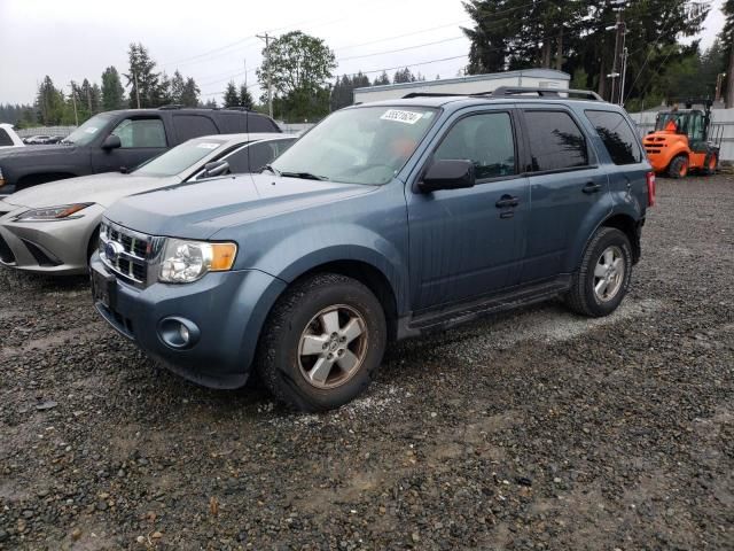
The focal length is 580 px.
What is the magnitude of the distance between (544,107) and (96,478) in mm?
3853

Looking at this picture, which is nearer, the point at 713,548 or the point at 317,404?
the point at 713,548

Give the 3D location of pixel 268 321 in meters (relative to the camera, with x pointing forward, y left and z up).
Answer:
(3.09, 0.52, -0.25)

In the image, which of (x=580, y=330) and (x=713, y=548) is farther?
(x=580, y=330)

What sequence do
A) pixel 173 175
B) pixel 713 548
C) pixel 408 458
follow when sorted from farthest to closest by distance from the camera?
pixel 173 175 > pixel 408 458 > pixel 713 548

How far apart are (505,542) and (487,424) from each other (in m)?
0.96

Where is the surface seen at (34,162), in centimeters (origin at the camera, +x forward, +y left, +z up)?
(729, 419, 142)

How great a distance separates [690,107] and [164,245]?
2209 cm

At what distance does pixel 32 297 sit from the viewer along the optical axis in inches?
216

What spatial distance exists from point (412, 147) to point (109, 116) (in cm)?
610

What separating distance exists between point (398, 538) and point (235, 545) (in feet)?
2.15

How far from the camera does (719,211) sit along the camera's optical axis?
38.1ft

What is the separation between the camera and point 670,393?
12.0 ft

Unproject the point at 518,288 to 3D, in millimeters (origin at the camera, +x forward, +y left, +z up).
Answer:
(4320, -1137, -99)

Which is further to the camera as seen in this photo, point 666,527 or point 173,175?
point 173,175

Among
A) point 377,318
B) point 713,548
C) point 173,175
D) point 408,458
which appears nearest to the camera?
point 713,548

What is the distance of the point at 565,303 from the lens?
5.09 meters

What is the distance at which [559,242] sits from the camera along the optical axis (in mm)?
4453

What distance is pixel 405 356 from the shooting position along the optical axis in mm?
4234

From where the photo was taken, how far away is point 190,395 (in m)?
3.54

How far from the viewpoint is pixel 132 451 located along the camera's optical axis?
2945mm

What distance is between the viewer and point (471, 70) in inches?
1905

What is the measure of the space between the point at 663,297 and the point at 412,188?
3.49 meters
